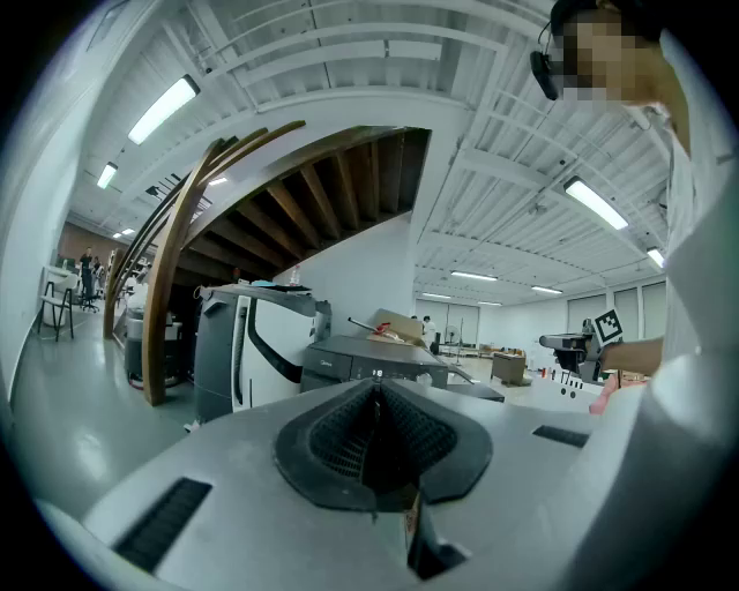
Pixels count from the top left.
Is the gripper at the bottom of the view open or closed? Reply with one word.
Closed
Tell me the distance from the viewpoint to the point at column 323, row 223. Report lengths in meters. No need to be exact.
approx. 1.7 metres
How long would a straight line from the point at column 512, row 357 to the spot seen at column 367, row 360 be? Report lengths in meters. No need to be exact.
approx. 4.3 metres
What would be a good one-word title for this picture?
Workshop
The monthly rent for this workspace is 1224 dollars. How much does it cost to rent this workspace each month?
The workspace rents for 1224 dollars a month.
Depth to the spot seen at column 367, row 360, please. Report lengths in meters. No need to be exact.
approx. 0.6 metres
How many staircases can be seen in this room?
Just one
Find the depth of the point at column 427, row 189. Report lengths in meters. No need to be exact.
approx. 1.6 metres
